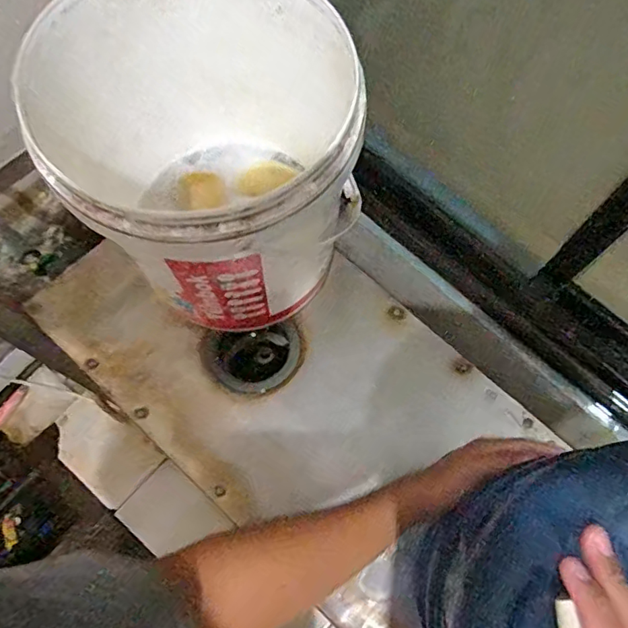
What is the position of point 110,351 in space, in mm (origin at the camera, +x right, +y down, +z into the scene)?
(-274, 51, 718)

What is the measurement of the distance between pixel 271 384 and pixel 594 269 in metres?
0.650

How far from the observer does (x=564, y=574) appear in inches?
9.82

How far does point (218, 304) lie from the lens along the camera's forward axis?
2.054 feet

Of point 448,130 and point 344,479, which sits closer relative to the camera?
point 344,479

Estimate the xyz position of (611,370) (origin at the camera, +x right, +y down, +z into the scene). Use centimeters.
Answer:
(39.6, 7.5, 66.7)

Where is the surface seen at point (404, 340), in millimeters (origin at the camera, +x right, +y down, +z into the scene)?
(127, 39, 723)

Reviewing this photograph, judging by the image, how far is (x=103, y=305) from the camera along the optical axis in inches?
29.04

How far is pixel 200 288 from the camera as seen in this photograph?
58.7 cm

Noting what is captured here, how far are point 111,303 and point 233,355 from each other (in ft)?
0.610

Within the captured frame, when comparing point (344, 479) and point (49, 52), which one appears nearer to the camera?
point (49, 52)

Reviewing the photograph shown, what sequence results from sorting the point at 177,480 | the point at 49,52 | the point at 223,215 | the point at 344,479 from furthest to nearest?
the point at 177,480, the point at 344,479, the point at 49,52, the point at 223,215

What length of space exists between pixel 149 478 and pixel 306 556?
1.011 meters

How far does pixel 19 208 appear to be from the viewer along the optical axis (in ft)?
3.608

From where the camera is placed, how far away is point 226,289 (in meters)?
0.586

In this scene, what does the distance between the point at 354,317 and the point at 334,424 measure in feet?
0.509

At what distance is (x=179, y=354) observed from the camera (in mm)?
709

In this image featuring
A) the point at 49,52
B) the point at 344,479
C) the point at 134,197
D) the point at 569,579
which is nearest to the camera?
the point at 569,579

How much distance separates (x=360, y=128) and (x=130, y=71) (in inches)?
11.73

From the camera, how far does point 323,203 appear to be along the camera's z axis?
0.515m

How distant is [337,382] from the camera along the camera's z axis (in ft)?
2.324

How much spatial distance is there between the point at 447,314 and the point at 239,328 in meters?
0.303

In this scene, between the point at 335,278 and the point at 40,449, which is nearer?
the point at 335,278
